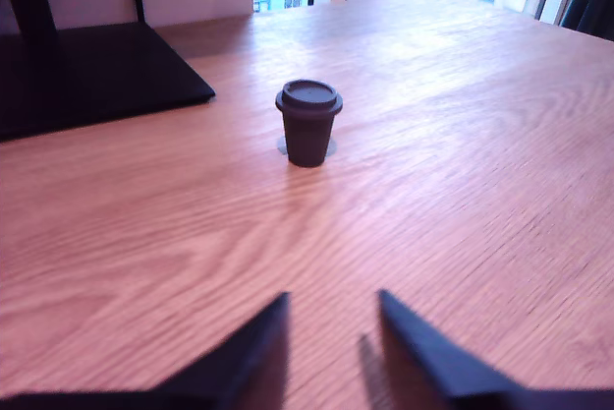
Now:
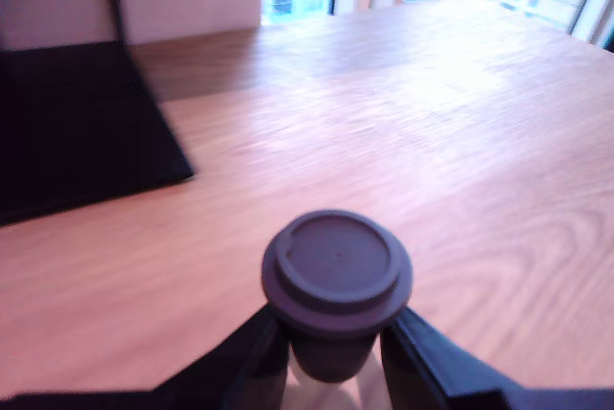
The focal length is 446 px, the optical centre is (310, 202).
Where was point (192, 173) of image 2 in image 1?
[213, 94]
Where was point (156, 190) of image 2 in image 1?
[186, 107]
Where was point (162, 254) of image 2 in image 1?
[198, 139]
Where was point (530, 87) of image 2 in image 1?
[474, 43]
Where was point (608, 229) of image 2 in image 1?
[530, 118]
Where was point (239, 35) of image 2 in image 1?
[235, 19]
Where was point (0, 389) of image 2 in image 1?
[99, 203]
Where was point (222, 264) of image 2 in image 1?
[243, 143]
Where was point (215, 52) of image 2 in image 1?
[217, 30]
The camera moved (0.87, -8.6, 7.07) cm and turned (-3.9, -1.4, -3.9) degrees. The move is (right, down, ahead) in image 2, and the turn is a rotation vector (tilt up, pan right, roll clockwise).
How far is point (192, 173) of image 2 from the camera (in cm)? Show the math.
In image 1: (213, 94)
Lens distortion: small
Corrected for the turn = (213, 94) rotated by (3.9, 1.4, 3.9) degrees = (231, 56)
Shift in y = 56 - 173 = -117 px
Pixels from centre = 56 - 202 = -146 px
Depth = (focal length · move down - pixels from centre · move ahead) / shift = (446 · (-8.6) - (-146) · 7.07) / (-117) = (-3835.6 - (-1032.22)) / (-117) = -2803.38 / (-117) = 24.0 cm
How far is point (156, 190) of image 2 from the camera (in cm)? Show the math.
In image 1: (186, 107)
Lens distortion: small
Corrected for the turn = (186, 107) rotated by (3.9, 1.4, 3.9) degrees = (203, 67)
Shift in y = 67 - 190 = -123 px
Pixels from centre = 67 - 202 = -135 px
Depth = (focal length · move down - pixels from centre · move ahead) / shift = (446 · (-8.6) - (-135) · 7.07) / (-123) = (-3835.6 - (-954.45)) / (-123) = -2881.15 / (-123) = 23.4 cm
